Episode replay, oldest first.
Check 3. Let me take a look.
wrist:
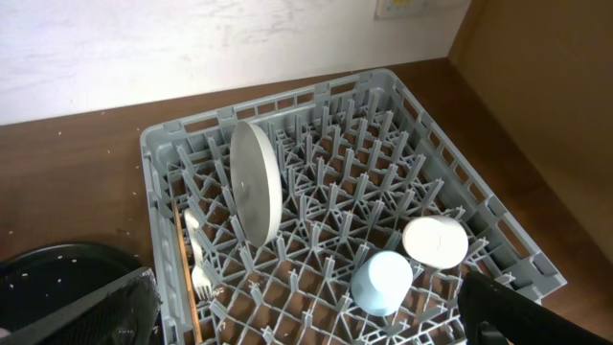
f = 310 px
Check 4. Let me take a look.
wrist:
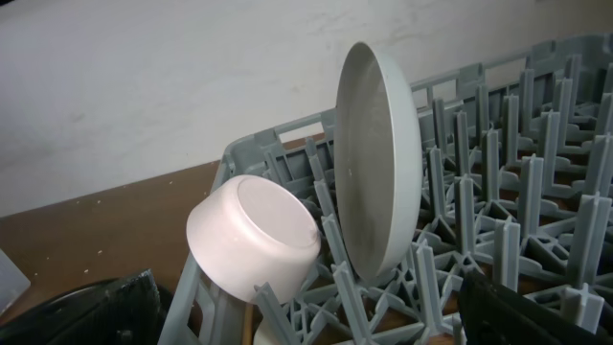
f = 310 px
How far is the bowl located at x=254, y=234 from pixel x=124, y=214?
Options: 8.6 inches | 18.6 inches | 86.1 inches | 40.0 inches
18.6 inches

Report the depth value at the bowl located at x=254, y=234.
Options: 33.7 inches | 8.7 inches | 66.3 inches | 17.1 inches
8.7 inches

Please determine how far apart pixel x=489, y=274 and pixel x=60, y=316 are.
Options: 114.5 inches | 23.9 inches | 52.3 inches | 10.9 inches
10.9 inches

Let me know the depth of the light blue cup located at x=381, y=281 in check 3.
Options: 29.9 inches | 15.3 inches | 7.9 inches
15.3 inches

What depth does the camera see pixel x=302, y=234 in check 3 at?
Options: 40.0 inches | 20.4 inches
20.4 inches

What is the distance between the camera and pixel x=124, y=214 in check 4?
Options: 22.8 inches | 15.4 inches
22.8 inches

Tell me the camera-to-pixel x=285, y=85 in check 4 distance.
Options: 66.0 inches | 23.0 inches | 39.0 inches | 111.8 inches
23.0 inches

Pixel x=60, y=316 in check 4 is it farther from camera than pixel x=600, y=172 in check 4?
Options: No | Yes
No

